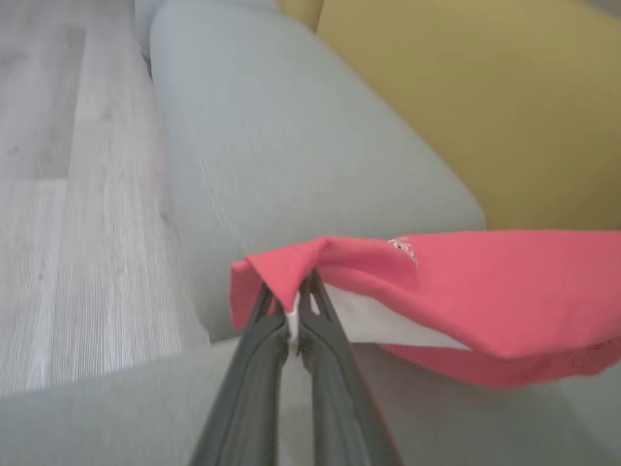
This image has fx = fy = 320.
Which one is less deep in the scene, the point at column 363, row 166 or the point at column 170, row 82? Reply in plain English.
The point at column 363, row 166 and the point at column 170, row 82 differ in depth, and the closer of them is the point at column 363, row 166.

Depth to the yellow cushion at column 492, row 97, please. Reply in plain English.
The camera sees the yellow cushion at column 492, row 97 at a depth of 68.6 cm.

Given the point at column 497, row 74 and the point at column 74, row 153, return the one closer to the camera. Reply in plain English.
The point at column 497, row 74 and the point at column 74, row 153 differ in depth, and the closer of them is the point at column 497, row 74.

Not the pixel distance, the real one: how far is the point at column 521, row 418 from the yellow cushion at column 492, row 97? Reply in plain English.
Between the point at column 521, row 418 and the yellow cushion at column 492, row 97, the distance is 62.3 cm.

